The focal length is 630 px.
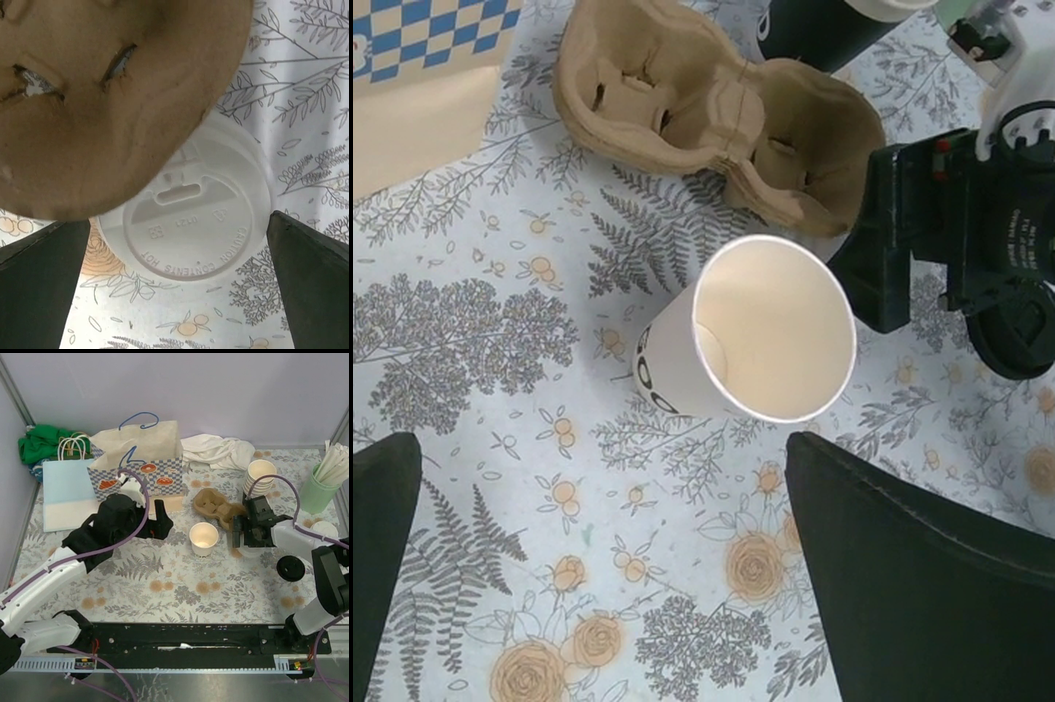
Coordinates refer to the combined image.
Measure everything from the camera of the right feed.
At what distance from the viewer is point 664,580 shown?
1.188 feet

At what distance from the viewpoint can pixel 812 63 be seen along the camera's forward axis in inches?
17.46

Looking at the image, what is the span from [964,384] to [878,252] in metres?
0.18

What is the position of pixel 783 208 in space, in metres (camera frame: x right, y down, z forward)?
(0.046, -0.084, 0.383)

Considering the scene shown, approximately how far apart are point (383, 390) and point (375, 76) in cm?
15.5

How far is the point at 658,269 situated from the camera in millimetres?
400

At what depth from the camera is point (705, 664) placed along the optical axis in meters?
0.36

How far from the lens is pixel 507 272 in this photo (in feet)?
1.17

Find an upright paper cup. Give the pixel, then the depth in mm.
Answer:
(767, 330), 348 mm

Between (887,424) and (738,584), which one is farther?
(887,424)

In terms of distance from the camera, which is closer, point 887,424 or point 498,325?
point 498,325

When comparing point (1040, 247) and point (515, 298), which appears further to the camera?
point (515, 298)

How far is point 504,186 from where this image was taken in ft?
1.20

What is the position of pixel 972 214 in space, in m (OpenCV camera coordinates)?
(0.135, -0.070, 0.342)

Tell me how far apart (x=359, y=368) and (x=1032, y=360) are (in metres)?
0.47

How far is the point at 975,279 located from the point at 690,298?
0.17 meters

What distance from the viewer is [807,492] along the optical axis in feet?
0.46

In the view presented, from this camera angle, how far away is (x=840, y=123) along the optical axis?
1.410 ft
